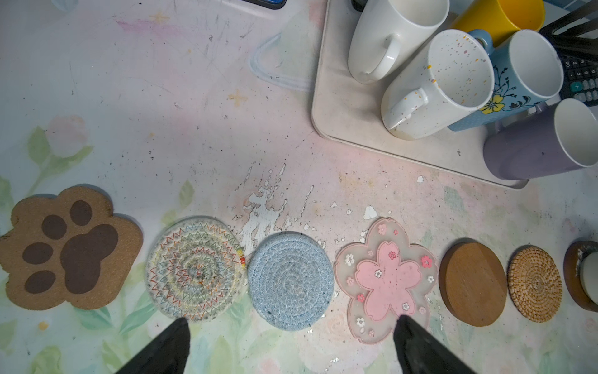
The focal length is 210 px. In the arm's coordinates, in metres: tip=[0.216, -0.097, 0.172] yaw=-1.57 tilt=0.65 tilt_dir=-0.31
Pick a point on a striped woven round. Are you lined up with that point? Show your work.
Striped woven round: at (289, 273)
Going straight down, the gripper lands at: (258, 269)
Offset right in the image ≈ 0.037 m
Offset up in the image ≈ -0.005 m
Image right, in the arm's axes = (cos(yaw), sin(yaw)) = (cos(-1.57), sin(-1.57)) = (0.001, -1.000)
Image up, in the arm's axes = (-sin(yaw), cos(yaw)) = (1.000, 0.001)
Move = offset right × image right + offset up × image up = 0.037 × (0.001, -1.000) + (-0.005) × (1.000, 0.001) = (-0.005, -0.037) m
Goal = tip + move = (0.216, -0.097) + (-0.005, -0.037) = (0.211, -0.134) m
Distance to move = √((-0.005)² + (-0.037)²) = 0.037 m
Lined up (within 0.02 m)? 0.037 ≥ 0.02, so no
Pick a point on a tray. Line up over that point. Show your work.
Tray: at (345, 105)
Going straight down, the gripper lands at: (258, 269)
Offset right in the image ≈ 0.120 m
Offset up in the image ≈ 0.210 m
Image right, in the arm's axes = (cos(yaw), sin(yaw)) = (cos(-1.57), sin(-1.57)) = (0.001, -1.000)
Image up, in the arm's axes = (-sin(yaw), cos(yaw)) = (1.000, 0.001)
Move = offset right × image right + offset up × image up = 0.120 × (0.001, -1.000) + 0.210 × (1.000, 0.001) = (0.210, -0.120) m
Goal = tip + move = (0.216, -0.097) + (0.210, -0.120) = (0.426, -0.217) m
Distance to move = √(0.210² + (-0.120)²) = 0.242 m
Lined up to begin with (within 0.02 m)? 0.242 ≥ 0.02, so no
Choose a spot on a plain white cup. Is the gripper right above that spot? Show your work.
Plain white cup: at (451, 57)
Going straight down, the gripper lands at: (258, 269)
Offset right in the image ≈ 0.222 m
Offset up in the image ≈ 0.237 m
Image right, in the arm's axes = (cos(yaw), sin(yaw)) = (cos(-1.57), sin(-1.57)) = (0.001, -1.000)
Image up, in the arm's axes = (-sin(yaw), cos(yaw)) = (1.000, 0.001)
Move = offset right × image right + offset up × image up = 0.222 × (0.001, -1.000) + 0.237 × (1.000, 0.001) = (0.237, -0.222) m
Goal = tip + move = (0.216, -0.097) + (0.237, -0.222) = (0.453, -0.319) m
Distance to move = √(0.237² + (-0.222)²) = 0.325 m
Lined up (within 0.02 m)? 0.325 ≥ 0.02, so no
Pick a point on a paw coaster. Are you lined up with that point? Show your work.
Paw coaster: at (69, 250)
Going straight down, the gripper lands at: (258, 269)
Offset right in the image ≈ -0.188 m
Offset up in the image ≈ 0.026 m
Image right, in the arm's axes = (cos(yaw), sin(yaw)) = (cos(-1.57), sin(-1.57)) = (0.001, -1.000)
Image up, in the arm's axes = (-sin(yaw), cos(yaw)) = (1.000, 0.001)
Move = offset right × image right + offset up × image up = -0.188 × (0.001, -1.000) + 0.026 × (1.000, 0.001) = (0.026, 0.188) m
Goal = tip + move = (0.216, -0.097) + (0.026, 0.188) = (0.242, 0.091) m
Distance to move = √(0.026² + 0.188²) = 0.190 m
Lined up (within 0.02 m)? 0.190 ≥ 0.02, so no
